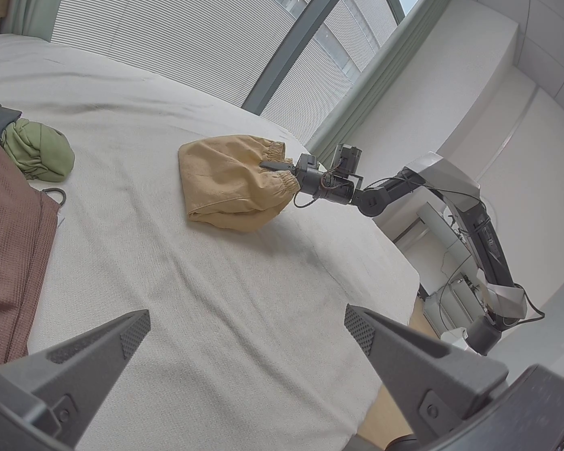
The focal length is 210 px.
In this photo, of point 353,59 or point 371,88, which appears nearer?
point 353,59

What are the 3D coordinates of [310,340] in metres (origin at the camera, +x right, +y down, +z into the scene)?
(0.051, 0.187, 0.323)

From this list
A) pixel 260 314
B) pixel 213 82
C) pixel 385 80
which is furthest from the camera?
pixel 385 80

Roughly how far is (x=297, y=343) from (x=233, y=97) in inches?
61.22

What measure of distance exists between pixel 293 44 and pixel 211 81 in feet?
2.074

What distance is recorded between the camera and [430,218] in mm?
2035

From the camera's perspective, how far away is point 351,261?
2.034 ft

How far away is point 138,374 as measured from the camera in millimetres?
146

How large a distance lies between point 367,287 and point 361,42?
1913mm

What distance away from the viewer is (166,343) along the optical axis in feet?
0.611

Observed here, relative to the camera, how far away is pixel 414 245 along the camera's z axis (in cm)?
235.7

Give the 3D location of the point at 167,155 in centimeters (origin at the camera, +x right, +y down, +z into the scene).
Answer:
(-24.5, -15.3, 39.4)

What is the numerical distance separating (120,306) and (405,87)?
254.2cm

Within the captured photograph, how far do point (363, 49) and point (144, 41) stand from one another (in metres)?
1.706

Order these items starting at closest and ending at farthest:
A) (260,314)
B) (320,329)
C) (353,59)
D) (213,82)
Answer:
(260,314), (320,329), (213,82), (353,59)

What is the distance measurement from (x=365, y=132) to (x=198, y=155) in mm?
2068

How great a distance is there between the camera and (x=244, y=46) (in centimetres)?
105.8

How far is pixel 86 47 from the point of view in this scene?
510 millimetres

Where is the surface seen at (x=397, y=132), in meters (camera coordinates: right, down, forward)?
(1.154, -0.868, 1.830)

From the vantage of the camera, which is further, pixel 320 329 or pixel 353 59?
pixel 353 59

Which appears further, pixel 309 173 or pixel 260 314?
pixel 309 173

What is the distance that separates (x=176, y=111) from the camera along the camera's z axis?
22.51 inches

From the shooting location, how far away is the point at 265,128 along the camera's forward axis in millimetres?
1209
